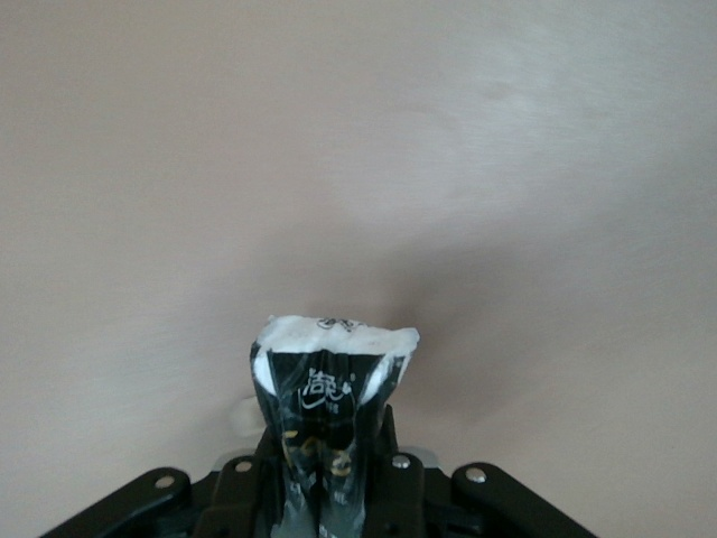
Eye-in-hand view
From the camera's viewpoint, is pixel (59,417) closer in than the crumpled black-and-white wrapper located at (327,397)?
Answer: no
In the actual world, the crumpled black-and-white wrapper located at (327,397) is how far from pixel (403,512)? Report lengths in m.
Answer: Roughly 0.032m.
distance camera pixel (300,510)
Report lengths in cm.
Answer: Somewhere near 11.5cm.
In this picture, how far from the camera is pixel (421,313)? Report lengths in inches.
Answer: Maybe 7.9in.
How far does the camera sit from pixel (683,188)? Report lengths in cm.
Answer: 17.9cm or so.
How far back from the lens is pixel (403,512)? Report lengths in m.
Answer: 0.089m.
